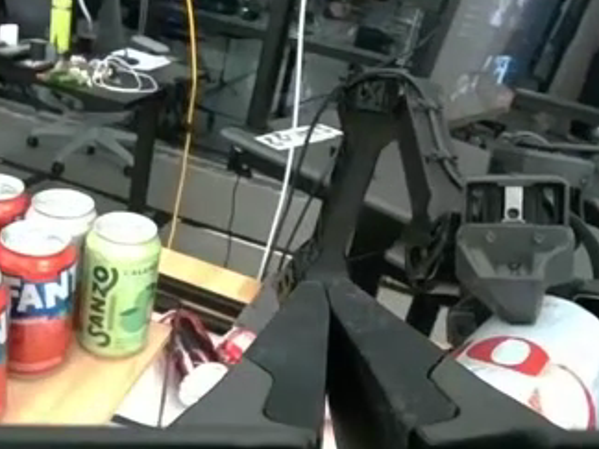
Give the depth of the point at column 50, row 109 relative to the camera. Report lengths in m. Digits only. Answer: 3.297
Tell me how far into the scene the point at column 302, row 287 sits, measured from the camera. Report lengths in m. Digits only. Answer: 0.102
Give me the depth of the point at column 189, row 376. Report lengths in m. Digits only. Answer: 0.689
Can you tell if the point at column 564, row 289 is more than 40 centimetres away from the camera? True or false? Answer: False
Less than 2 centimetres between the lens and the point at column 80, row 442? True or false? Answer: False
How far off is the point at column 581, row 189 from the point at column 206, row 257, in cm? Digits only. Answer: 221.0
